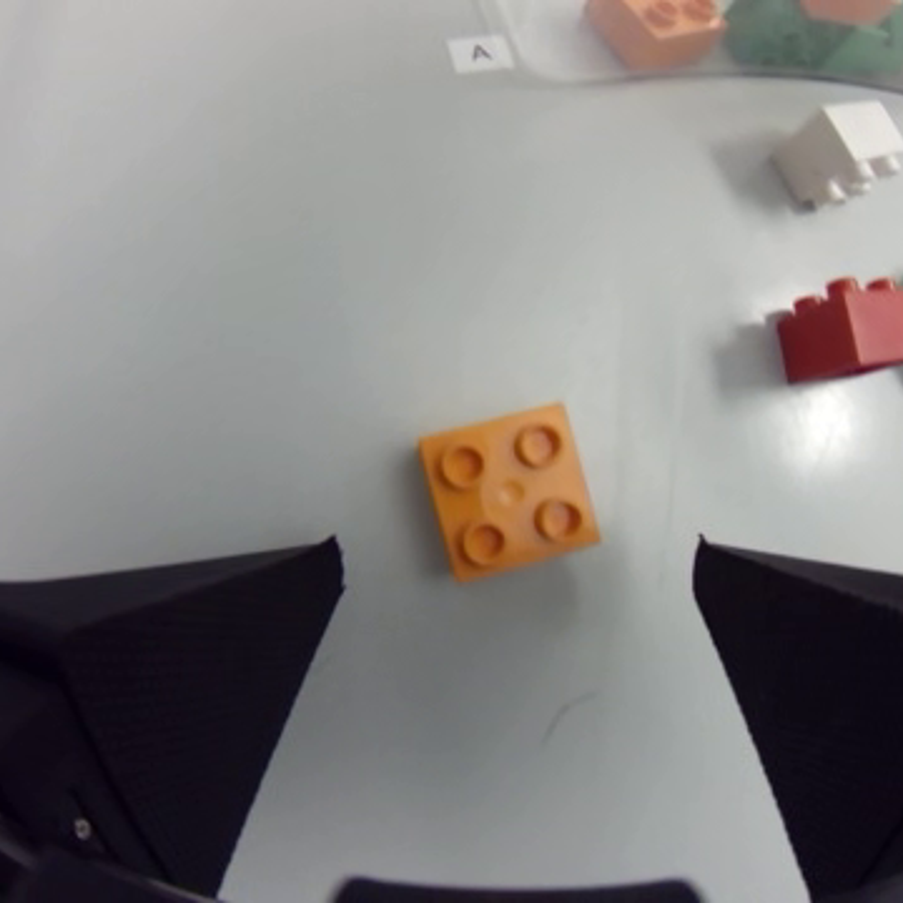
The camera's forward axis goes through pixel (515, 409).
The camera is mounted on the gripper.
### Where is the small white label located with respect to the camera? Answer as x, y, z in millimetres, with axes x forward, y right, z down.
(150, -11, -109)

